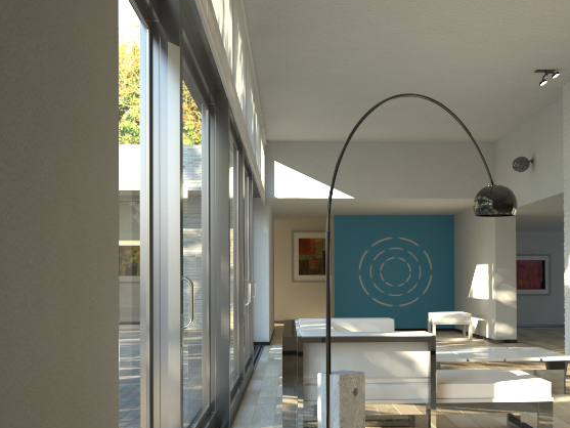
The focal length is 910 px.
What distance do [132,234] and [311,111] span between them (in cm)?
786

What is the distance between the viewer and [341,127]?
40.9 feet

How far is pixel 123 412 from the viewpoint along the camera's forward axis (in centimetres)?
336

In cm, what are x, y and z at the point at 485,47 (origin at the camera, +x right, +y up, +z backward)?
(181, 150, -818)

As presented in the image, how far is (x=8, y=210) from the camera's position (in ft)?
4.26

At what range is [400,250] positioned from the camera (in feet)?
55.8

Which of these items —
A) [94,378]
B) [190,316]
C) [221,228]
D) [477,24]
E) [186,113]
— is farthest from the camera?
[477,24]

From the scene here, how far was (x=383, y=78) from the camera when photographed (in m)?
9.46

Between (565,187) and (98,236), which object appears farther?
(565,187)

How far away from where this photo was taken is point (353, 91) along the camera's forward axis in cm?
1012

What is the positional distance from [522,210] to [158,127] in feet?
31.4

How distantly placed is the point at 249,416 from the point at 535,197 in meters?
6.26

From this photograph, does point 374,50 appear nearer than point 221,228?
No

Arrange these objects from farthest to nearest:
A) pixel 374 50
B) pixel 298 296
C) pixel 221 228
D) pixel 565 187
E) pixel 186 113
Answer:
pixel 298 296
pixel 565 187
pixel 374 50
pixel 221 228
pixel 186 113

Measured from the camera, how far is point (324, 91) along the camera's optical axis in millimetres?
10143

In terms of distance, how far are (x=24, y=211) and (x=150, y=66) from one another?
9.21 ft

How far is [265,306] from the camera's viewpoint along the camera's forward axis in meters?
13.5

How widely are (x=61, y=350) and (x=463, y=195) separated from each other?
40.9 ft

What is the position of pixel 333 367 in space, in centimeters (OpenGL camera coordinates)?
(27, -86, -506)

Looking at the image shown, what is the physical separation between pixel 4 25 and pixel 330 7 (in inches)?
235

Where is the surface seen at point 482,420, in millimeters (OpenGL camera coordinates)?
(1339, -1398, -6016)

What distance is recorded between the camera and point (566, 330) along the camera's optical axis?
9458 mm

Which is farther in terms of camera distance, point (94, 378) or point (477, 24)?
point (477, 24)
